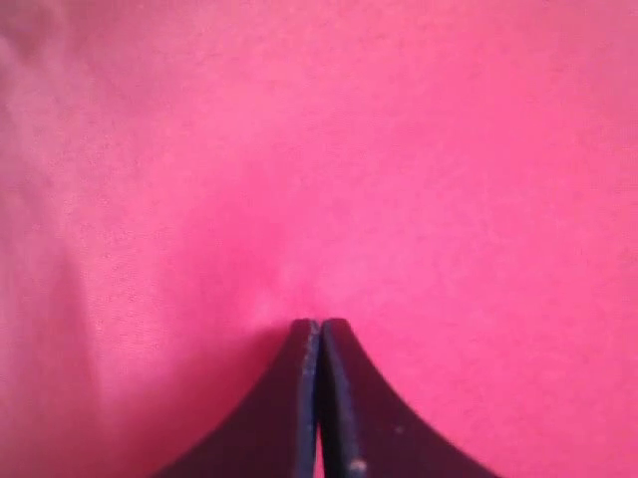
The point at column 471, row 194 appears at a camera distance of 0.127m.
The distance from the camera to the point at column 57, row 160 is 0.135m.
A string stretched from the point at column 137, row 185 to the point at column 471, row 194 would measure 0.088m.
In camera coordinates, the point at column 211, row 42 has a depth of 0.139m.
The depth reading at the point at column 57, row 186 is 0.134m.
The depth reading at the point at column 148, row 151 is 0.134m.
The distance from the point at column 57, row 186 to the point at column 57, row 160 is 0.007m.
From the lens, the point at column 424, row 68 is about 0.133m away.
